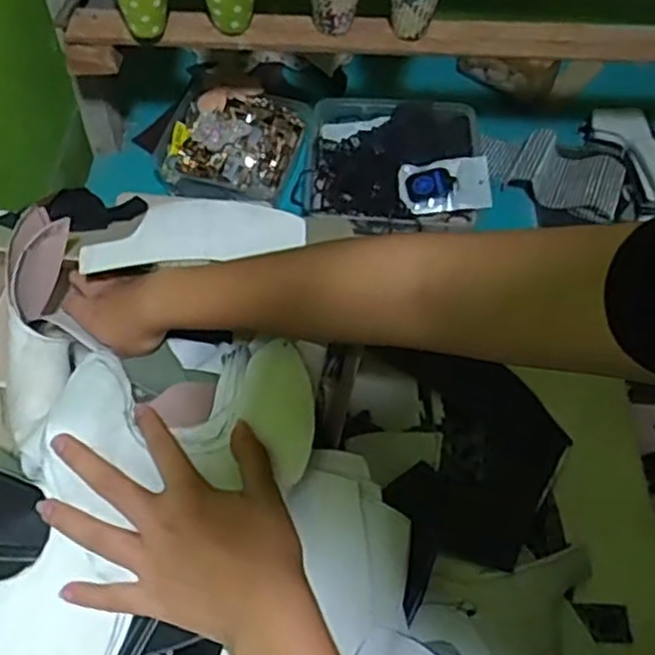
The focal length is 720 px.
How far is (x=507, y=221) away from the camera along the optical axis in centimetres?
93.3

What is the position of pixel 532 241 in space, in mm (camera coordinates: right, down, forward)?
(100, -43, 366)

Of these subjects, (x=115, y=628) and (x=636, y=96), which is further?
(x=636, y=96)

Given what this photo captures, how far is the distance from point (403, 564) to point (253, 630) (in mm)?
115

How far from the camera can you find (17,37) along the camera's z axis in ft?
2.424

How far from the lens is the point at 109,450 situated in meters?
0.434

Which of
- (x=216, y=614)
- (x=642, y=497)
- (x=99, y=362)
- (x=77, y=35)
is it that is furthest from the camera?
(x=77, y=35)

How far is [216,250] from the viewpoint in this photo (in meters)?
0.550

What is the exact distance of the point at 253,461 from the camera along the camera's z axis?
43.3 centimetres

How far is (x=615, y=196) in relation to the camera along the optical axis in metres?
0.894

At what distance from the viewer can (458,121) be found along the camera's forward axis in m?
0.882

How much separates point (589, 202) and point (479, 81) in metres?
0.252

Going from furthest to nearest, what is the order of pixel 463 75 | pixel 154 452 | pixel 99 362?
pixel 463 75
pixel 99 362
pixel 154 452

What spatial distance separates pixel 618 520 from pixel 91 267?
44.2 centimetres

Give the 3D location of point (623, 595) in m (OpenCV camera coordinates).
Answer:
(0.208, 0.188, 0.562)

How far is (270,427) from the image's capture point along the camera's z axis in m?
0.459

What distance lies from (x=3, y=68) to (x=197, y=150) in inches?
9.30

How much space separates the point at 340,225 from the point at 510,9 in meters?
0.494

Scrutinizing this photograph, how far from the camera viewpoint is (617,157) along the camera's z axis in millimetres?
932

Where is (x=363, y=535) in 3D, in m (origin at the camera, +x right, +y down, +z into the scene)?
(0.020, 0.123, 0.451)

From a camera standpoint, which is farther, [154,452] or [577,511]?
[577,511]

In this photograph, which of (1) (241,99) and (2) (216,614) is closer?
(2) (216,614)

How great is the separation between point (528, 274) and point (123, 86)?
0.826 meters
